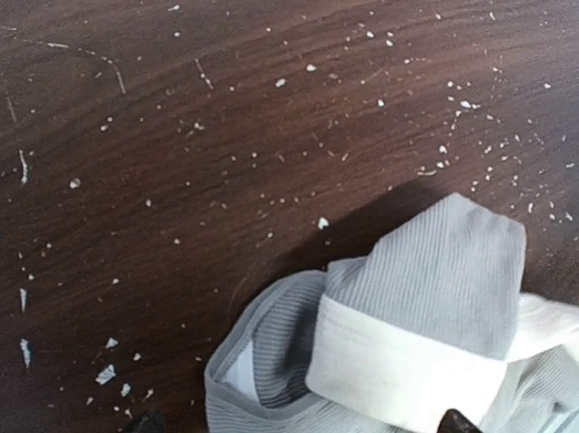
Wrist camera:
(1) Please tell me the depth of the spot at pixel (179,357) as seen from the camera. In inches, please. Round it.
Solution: 5 in
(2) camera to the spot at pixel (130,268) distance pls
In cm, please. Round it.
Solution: 14 cm
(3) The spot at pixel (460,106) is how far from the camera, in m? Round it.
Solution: 0.20 m
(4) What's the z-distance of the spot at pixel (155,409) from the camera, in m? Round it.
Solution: 0.13 m
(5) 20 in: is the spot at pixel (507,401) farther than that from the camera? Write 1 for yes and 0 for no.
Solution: 0
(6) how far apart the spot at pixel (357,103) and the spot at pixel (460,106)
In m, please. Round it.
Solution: 0.07 m
